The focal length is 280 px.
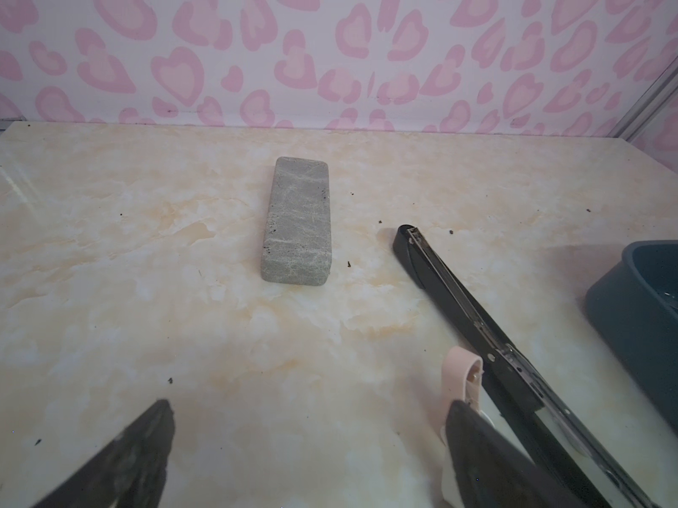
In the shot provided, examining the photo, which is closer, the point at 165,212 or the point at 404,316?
the point at 404,316

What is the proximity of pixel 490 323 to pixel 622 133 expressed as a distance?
2.333ft

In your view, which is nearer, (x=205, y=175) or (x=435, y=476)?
(x=435, y=476)

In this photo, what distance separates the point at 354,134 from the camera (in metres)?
0.491

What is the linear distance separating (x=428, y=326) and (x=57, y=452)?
0.294 m

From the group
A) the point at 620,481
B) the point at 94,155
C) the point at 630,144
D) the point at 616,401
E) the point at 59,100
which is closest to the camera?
the point at 620,481

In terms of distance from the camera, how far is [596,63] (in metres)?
0.578

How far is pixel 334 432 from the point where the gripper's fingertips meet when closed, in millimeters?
135

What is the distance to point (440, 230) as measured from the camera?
1.224 ft

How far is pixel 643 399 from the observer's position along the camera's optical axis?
0.280 meters

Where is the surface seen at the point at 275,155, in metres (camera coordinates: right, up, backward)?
(-0.096, 0.136, -0.411)

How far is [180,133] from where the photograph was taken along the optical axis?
15.90 inches

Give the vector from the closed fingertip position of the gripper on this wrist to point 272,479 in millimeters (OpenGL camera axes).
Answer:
(-32, -87, -89)

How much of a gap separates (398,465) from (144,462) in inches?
7.19

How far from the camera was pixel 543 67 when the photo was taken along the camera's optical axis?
0.556 m

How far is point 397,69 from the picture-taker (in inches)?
19.15

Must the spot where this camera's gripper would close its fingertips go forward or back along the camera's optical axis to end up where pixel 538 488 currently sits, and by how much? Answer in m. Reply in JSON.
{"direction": "back", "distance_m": 0.029}

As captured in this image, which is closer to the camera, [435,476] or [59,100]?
[435,476]

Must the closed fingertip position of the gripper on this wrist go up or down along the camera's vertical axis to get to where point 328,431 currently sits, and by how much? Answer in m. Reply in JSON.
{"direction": "down", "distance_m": 0.070}

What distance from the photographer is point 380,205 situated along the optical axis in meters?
0.384

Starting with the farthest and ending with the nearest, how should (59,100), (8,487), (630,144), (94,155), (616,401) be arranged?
(630,144)
(59,100)
(94,155)
(616,401)
(8,487)

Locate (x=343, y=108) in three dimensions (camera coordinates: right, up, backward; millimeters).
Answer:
(4, 241, -507)

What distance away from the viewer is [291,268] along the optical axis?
257 millimetres

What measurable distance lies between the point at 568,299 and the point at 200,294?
0.387 meters

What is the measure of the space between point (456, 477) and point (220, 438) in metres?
0.160

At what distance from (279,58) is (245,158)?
161 mm

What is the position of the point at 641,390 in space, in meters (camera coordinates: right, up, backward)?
(0.266, -0.113, -0.286)
